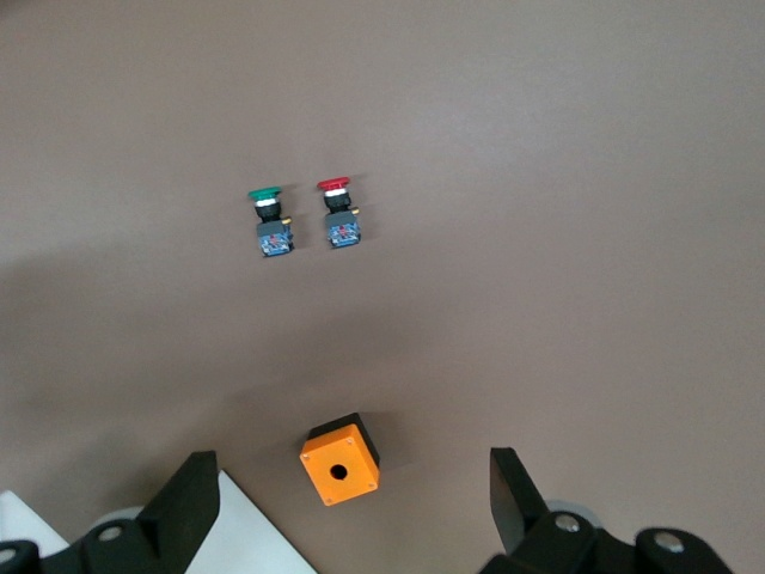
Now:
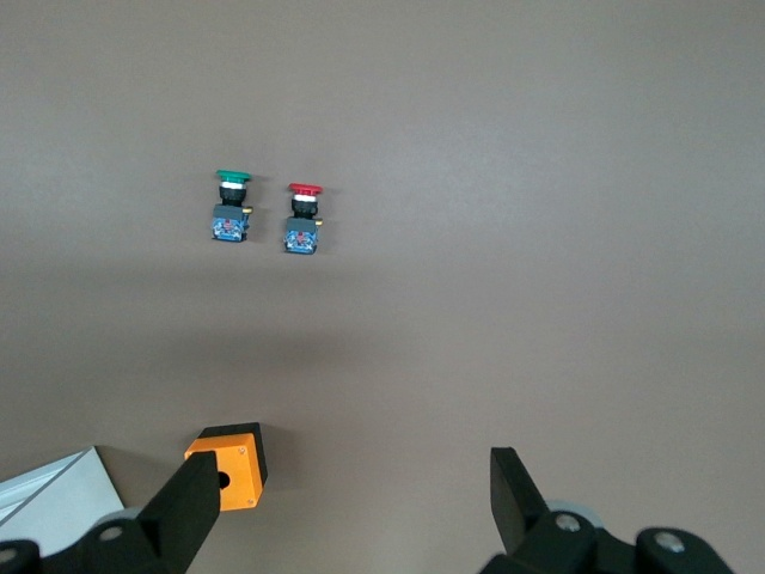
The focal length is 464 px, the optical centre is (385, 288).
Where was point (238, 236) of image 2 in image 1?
[286, 247]
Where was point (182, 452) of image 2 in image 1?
[297, 456]
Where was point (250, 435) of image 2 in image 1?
[353, 426]
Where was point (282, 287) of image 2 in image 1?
[340, 282]
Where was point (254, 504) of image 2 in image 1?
[375, 486]
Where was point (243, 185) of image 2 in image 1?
[275, 199]
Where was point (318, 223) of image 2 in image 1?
[355, 211]
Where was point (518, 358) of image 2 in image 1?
[589, 283]
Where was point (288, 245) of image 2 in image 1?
[334, 241]
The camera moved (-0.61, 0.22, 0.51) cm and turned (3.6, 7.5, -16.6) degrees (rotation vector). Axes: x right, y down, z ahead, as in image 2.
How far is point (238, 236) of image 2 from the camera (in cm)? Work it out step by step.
In image 1: (286, 247)
Lens distortion: small
Corrected for the turn = (286, 247) rotated by (-3.6, -7.5, 16.6) degrees = (234, 239)
Shift in x = 234 − 238 = -4 px, too small to triangulate
Estimated depth ≈ 52.5 cm
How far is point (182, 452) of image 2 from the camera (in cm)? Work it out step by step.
In image 1: (297, 456)
Lens distortion: small
Corrected for the turn = (297, 456) rotated by (-3.6, -7.5, 16.6) degrees = (177, 454)
Shift in x = 177 − 182 = -5 px, too small to triangulate
Estimated depth ≈ 59.0 cm
